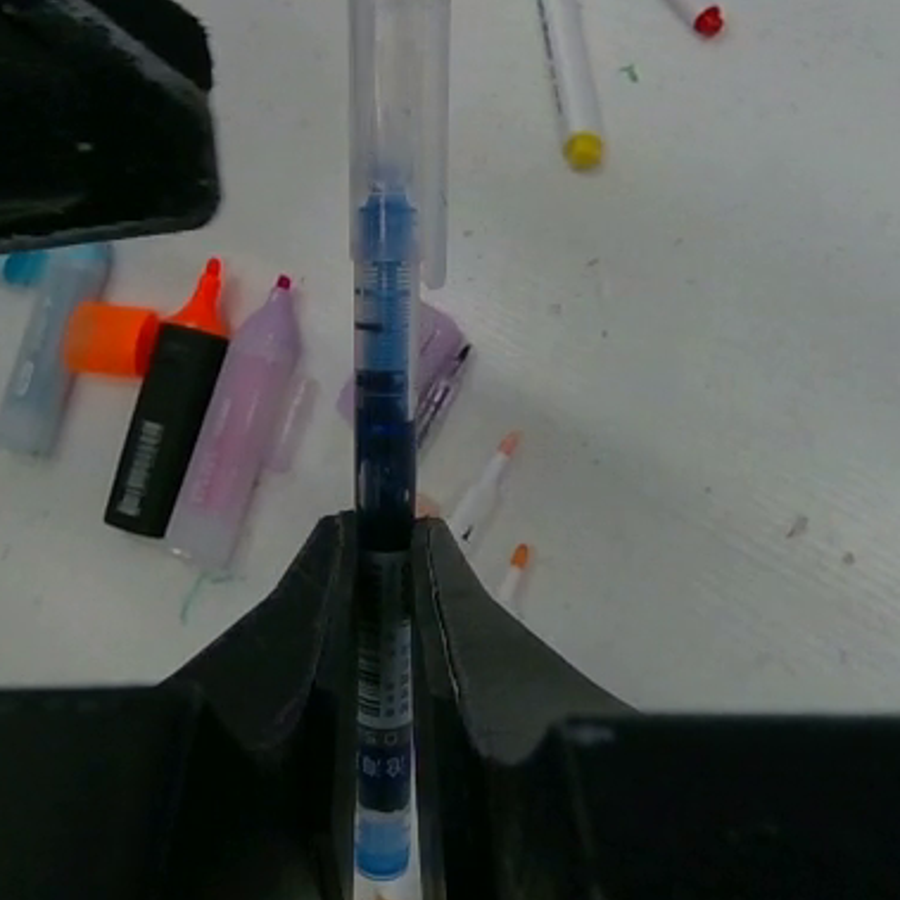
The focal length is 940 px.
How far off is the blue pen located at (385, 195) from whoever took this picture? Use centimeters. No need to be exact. 14
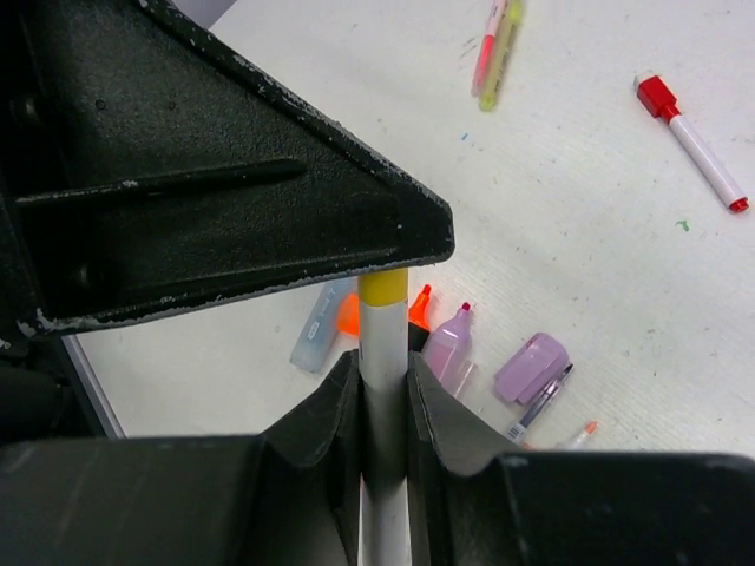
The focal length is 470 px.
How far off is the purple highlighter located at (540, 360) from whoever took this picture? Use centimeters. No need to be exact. 26
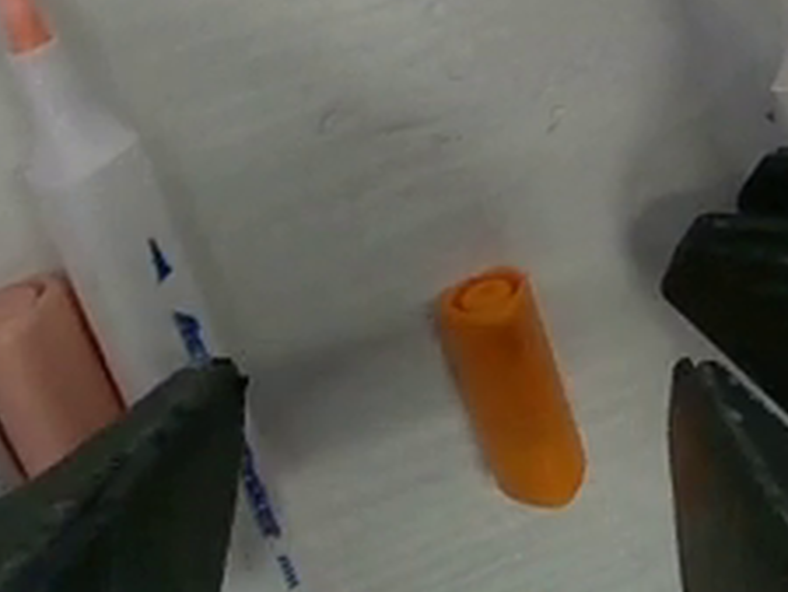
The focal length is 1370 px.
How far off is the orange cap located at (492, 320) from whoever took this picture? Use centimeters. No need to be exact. 17
